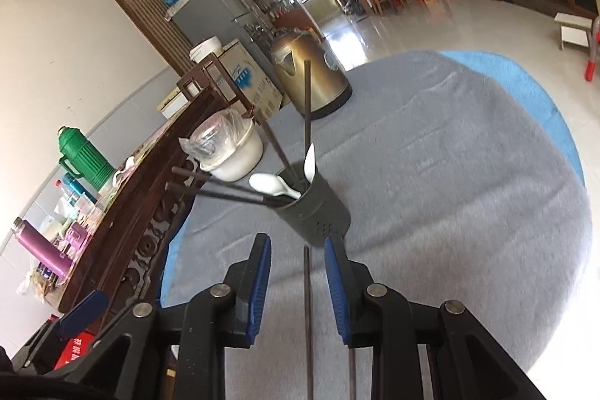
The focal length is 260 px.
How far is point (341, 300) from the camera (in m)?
0.08
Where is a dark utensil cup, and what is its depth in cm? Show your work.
Position in the image: (317, 216)
Edge pixels: (289, 224), (330, 187)
Size in pixels = √((330 - 289)² + (224 - 187)²) = 55 px
True size ≈ 7.0 cm
Distance from the camera = focal length × true size / size in pixels = 260 × 7.0 / 55 = 33.1 cm
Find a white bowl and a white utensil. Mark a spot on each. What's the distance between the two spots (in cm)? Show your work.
White bowl: at (244, 159), depth ≈ 63.1 cm
White utensil: at (268, 184), depth ≈ 33.8 cm
Gap across the image ≈ 10.1 cm
Depth gap = 63.1 - 33.8 = 29.3 cm
Distance = √(gap across the image² + depth gap²) = √(10.1² + 29.3²) = 31.0 cm
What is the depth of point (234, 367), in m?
0.28
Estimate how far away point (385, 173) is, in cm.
38.0
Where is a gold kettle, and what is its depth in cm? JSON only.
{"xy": [294, 48], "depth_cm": 55.3}
